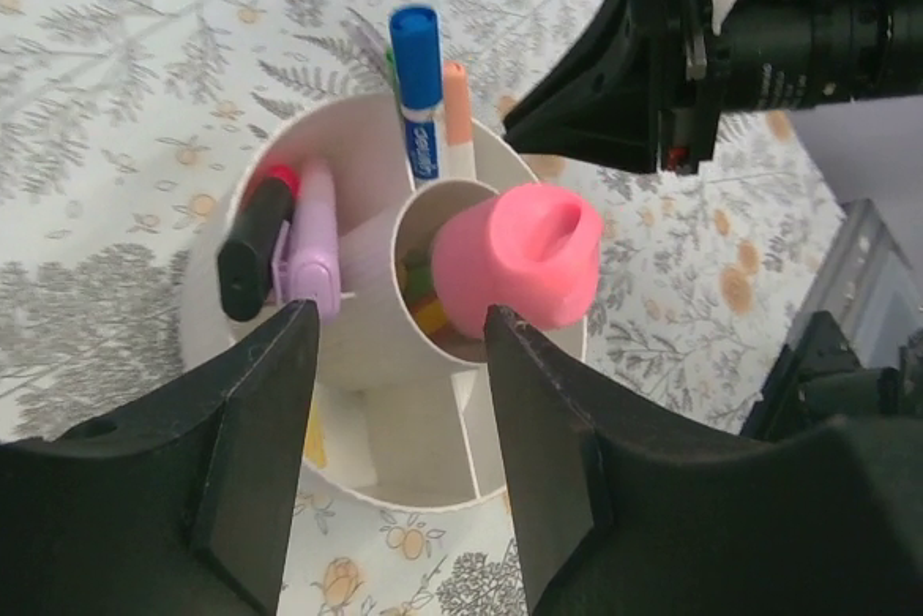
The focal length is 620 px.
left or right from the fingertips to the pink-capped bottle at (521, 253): right
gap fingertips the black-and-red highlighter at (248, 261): 0.044 meters
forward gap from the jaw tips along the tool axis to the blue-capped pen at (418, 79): 0.086 meters
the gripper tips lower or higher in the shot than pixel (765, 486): higher
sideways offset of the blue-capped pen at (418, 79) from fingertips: right 0.005 meters
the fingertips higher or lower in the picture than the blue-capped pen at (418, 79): lower
